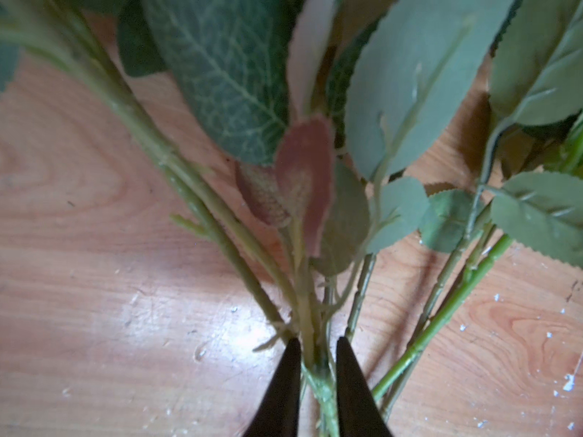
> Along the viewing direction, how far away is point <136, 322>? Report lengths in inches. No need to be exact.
4
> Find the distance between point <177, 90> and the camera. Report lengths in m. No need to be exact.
0.10
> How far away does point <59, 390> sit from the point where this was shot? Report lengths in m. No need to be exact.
0.11
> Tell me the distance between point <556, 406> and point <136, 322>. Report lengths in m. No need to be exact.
0.30
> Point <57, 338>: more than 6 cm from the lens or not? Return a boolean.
true
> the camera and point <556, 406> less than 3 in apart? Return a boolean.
false
